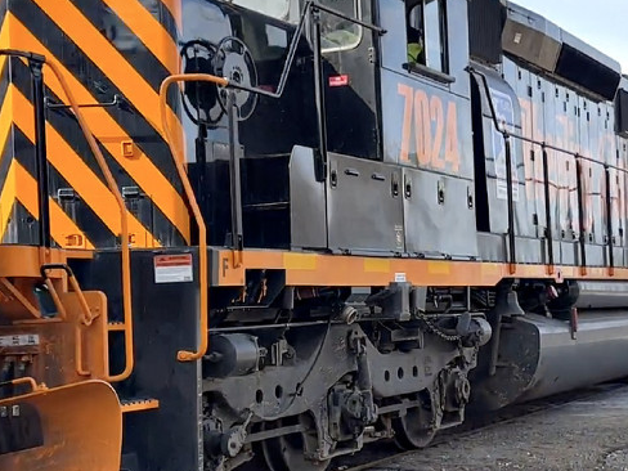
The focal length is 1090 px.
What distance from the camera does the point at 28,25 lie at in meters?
6.03

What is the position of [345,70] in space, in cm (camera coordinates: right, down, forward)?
(20, -105, 693)

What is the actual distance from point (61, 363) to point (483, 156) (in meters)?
4.68

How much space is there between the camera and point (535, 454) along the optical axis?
26.6 feet

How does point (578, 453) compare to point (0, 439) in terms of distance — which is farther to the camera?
point (578, 453)

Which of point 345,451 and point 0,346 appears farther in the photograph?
point 345,451

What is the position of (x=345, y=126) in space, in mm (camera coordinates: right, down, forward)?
(201, -690, 6928)

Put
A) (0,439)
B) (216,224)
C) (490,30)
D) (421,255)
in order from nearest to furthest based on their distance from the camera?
(0,439) < (216,224) < (421,255) < (490,30)

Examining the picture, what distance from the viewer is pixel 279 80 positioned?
663cm

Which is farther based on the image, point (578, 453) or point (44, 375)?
point (578, 453)

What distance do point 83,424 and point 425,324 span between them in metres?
3.69

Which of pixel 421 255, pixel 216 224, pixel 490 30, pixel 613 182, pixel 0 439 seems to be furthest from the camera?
pixel 613 182

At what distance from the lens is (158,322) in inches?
208

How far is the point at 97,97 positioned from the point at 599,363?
703 cm

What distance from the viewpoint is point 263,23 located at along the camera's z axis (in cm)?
673

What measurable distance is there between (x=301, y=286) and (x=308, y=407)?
80 centimetres

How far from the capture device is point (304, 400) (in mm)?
6460

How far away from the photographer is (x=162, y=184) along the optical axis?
5.87 meters

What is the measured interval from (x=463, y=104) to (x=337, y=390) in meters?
2.63

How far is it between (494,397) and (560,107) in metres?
3.68

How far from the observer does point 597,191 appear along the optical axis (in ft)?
39.3

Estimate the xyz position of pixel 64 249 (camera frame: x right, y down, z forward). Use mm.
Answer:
(-1125, 61, 4977)

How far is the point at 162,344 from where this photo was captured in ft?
17.2
